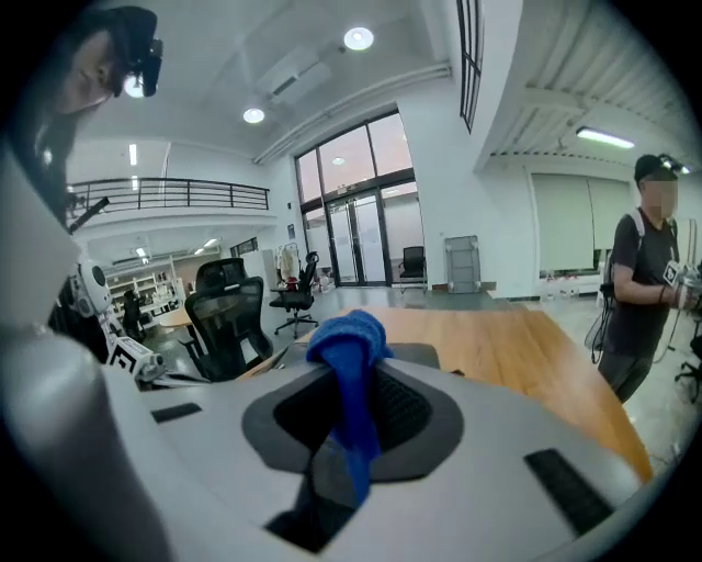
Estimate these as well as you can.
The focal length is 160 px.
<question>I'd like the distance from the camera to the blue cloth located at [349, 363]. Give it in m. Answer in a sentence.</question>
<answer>The distance from the camera to the blue cloth located at [349, 363] is 0.08 metres.</answer>
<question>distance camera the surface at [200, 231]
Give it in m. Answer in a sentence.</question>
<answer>The range from the camera to the surface at [200, 231] is 3.78 metres.</answer>
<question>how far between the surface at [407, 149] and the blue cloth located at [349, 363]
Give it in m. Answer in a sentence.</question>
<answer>The estimated distance from the blue cloth located at [349, 363] to the surface at [407, 149] is 4.57 metres.</answer>
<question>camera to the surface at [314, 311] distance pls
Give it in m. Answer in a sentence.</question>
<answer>The distance between the lens and the surface at [314, 311] is 3.18 metres.</answer>
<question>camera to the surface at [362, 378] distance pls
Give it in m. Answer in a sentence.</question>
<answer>The camera is separated from the surface at [362, 378] by 0.08 metres.</answer>
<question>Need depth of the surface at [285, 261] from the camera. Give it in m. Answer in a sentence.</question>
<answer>Looking through the camera, the surface at [285, 261] is about 5.12 metres away.</answer>
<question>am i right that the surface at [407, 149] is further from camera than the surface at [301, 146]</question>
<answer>No.</answer>
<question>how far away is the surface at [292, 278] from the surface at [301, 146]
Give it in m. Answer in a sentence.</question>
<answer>As the crow flies, the surface at [301, 146] to the surface at [292, 278] is 4.22 metres.</answer>
